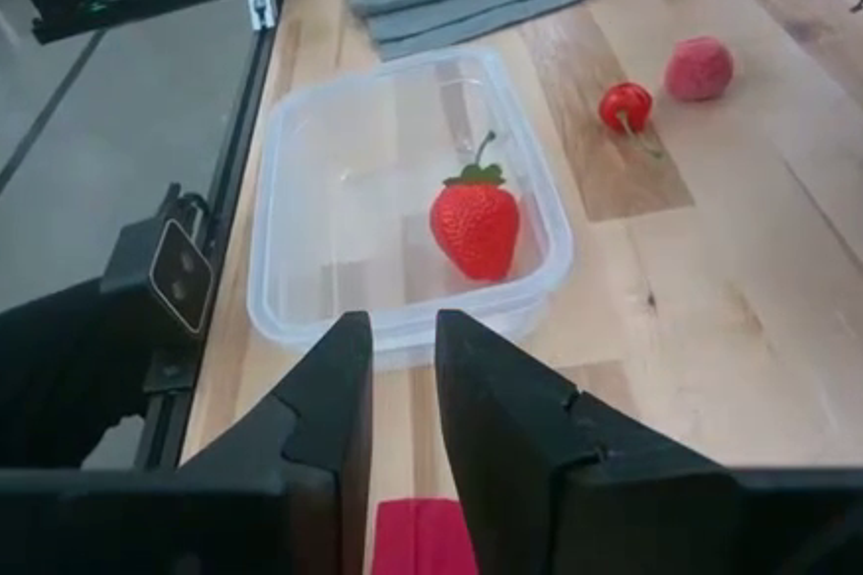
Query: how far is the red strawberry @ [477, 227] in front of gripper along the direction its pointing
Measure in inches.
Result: 6.1 in
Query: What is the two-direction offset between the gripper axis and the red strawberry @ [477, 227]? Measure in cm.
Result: Right 4.6 cm, down 3.9 cm
